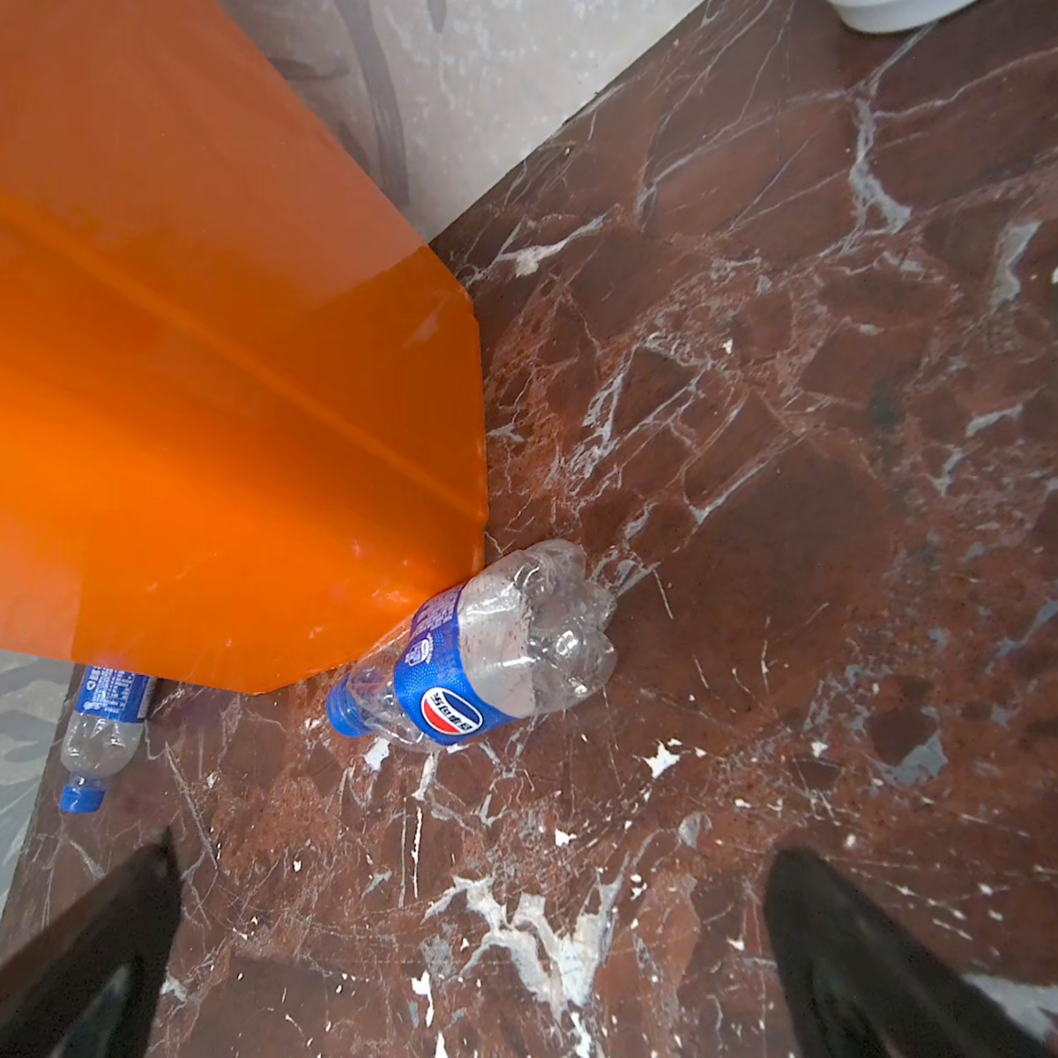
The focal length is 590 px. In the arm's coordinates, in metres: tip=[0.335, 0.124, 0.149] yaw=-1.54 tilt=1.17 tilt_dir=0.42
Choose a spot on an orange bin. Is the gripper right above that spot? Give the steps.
Orange bin: pixel (70, 398)
Where the gripper would land: (761, 895)
Error right in the picture ≈ -0.099 m
Error up in the picture ≈ 0.118 m
Picture right, in the arm's axes = (cos(yaw), sin(yaw)) = (cos(-1.54), sin(-1.54)) = (0.031, -1.000)
Picture up, in the arm's axes = (-sin(yaw), cos(yaw)) = (1.000, 0.031)
Move = error right · picture right + error up · picture up = -0.099 · (0.031, -1.000) + 0.118 · (1.000, 0.031) = (0.115, 0.103) m
Target = tip + move = (0.335, 0.124) + (0.115, 0.103) = (0.450, 0.227) m
Length of the move = √(0.115² + 0.103²) = 0.154 m
Lined up (within 0.02 m)? 0.154 ≥ 0.02, so no
